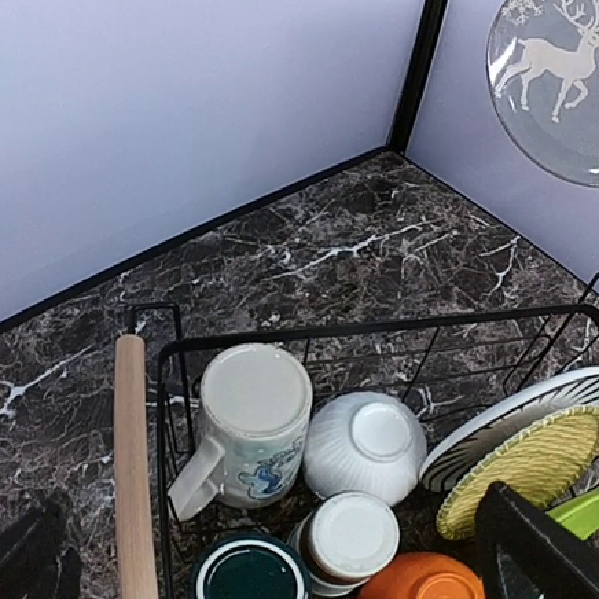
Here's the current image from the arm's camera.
1. Which half of the picture would contain the part of the woven yellow plate seen at (541, 460), left or right, after a flip that keeps the top and bottom edges where they are?
left
2. Reading the photo right to left like a line of Arabic text, do you come to the woven yellow plate seen at (541, 460) after or before the photo's centre?
before
